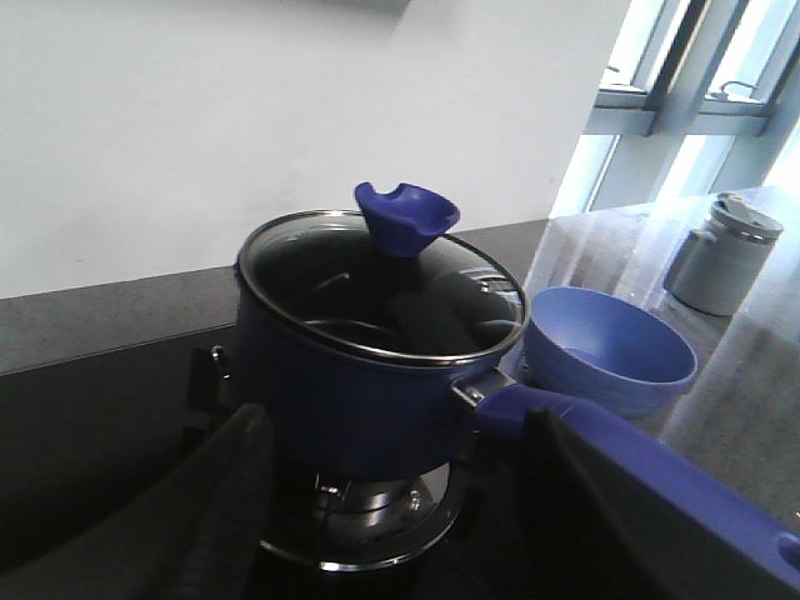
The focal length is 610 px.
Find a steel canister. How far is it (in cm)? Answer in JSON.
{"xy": [716, 249], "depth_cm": 74.1}
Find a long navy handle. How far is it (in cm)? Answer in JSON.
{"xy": [650, 466], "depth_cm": 22.4}
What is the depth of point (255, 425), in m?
0.099
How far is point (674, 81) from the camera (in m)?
1.681
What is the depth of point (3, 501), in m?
0.341
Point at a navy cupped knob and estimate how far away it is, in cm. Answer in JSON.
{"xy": [408, 215], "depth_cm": 34.6}
